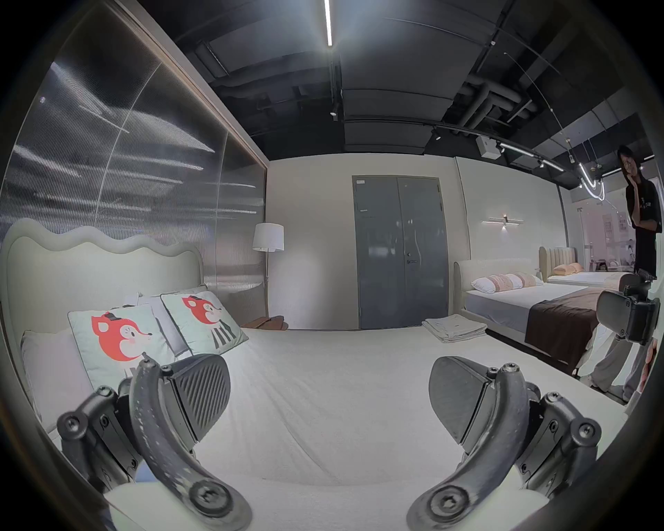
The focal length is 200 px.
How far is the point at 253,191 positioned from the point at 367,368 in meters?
2.652

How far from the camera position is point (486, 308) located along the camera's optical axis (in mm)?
1912

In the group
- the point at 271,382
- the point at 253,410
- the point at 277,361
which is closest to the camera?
the point at 253,410

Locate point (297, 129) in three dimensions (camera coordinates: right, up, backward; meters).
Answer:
(-0.620, 2.428, -2.929)

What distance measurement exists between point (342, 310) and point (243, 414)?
242.3 centimetres

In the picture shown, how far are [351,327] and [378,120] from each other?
291.2cm

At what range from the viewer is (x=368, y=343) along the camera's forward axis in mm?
1009

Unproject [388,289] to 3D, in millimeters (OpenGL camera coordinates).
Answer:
(820, -350, -2784)

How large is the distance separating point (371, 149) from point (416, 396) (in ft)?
10.508

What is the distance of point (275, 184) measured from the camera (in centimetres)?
292.7

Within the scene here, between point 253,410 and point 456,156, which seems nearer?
point 253,410

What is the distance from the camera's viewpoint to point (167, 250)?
1014mm

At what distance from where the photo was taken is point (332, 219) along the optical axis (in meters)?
2.852

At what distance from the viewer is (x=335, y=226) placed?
2.847 m

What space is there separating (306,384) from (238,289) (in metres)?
1.728

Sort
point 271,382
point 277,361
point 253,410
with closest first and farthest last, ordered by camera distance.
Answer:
1. point 253,410
2. point 271,382
3. point 277,361

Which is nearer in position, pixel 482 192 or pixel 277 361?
pixel 277 361

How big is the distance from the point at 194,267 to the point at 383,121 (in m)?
2.682

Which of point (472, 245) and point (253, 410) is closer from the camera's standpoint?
point (253, 410)

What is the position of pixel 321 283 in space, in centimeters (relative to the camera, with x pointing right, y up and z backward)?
(-16.8, -27.2, -283.6)

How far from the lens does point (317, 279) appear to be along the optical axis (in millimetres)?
2840

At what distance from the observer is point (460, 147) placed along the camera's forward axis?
273.3 cm

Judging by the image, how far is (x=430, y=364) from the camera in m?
0.685
